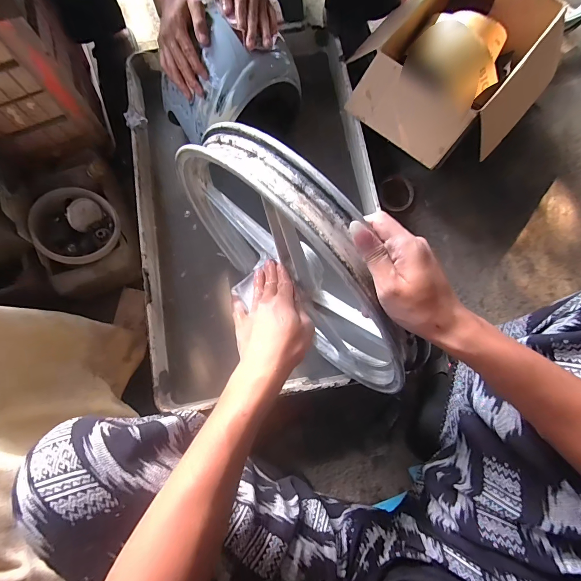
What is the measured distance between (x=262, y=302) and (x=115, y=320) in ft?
1.581

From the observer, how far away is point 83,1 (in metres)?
0.715

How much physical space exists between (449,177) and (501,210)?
0.149 metres

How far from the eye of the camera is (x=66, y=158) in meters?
0.758

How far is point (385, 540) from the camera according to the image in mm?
409

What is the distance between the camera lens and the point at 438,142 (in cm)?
63.2

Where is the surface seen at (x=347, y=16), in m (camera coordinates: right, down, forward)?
(0.137, -0.665, 0.789)

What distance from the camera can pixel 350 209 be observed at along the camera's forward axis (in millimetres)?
293

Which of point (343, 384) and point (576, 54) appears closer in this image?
point (343, 384)

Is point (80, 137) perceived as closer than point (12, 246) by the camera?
No

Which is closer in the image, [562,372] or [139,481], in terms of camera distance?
[562,372]

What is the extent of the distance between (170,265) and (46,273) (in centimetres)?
23.4

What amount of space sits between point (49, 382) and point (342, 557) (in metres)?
0.482

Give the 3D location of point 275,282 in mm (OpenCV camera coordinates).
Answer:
(-20, -10, 426)

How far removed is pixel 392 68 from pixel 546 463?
0.678 m

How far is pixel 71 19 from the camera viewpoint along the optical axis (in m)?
0.729

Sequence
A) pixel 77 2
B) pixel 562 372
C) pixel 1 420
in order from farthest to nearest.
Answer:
pixel 77 2 → pixel 1 420 → pixel 562 372

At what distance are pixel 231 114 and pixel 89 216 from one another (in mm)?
351

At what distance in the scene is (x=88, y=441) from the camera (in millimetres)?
298

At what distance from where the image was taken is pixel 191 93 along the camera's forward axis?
22.73 inches

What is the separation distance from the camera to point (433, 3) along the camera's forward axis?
2.190 feet

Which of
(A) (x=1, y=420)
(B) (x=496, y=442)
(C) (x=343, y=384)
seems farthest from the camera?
(C) (x=343, y=384)

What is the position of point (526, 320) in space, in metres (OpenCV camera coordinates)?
(0.318, 0.040, 0.438)
